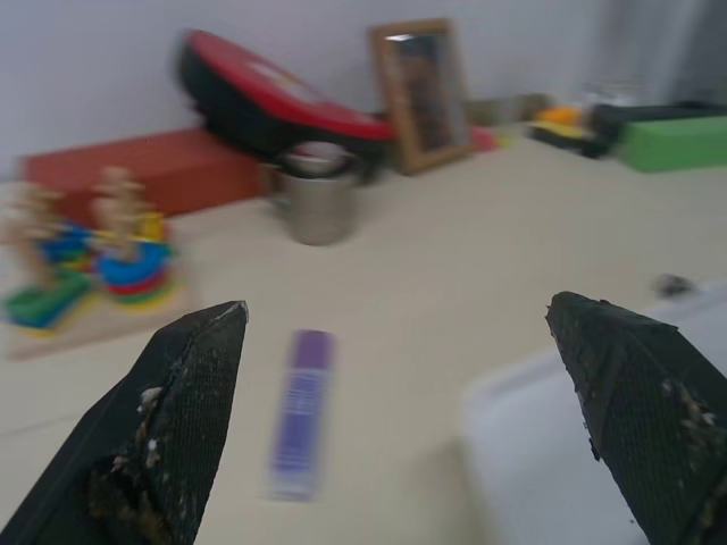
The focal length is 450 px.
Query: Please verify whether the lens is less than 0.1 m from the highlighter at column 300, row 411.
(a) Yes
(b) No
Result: b
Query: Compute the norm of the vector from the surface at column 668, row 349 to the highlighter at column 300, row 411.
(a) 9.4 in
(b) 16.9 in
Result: a
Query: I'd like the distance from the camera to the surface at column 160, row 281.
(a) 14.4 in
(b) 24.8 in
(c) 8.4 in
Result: a
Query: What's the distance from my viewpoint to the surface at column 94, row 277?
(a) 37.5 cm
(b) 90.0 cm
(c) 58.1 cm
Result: a
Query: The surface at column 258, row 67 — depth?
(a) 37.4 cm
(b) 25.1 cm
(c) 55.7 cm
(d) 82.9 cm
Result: c
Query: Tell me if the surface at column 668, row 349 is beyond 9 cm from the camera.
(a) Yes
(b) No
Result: b
